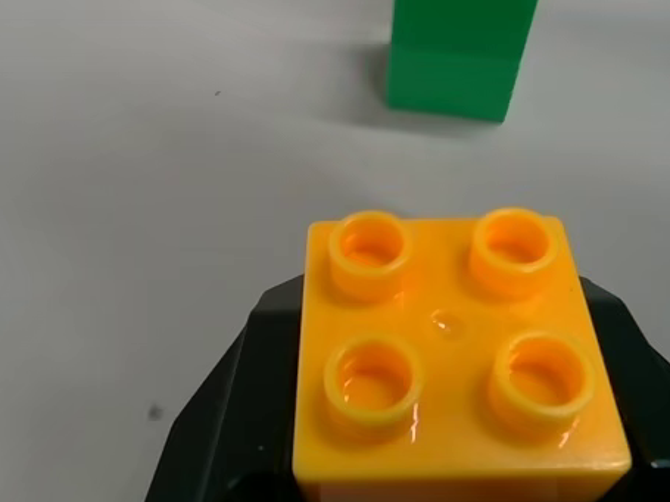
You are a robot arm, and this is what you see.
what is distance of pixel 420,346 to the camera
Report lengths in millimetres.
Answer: 65 mm.
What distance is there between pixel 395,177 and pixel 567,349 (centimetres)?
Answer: 8.4 cm.
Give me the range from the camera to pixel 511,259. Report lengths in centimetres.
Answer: 7.3 cm.
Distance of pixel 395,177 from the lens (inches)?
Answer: 5.5 in.
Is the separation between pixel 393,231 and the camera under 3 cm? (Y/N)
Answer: N.
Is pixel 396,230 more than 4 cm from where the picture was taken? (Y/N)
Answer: Y.
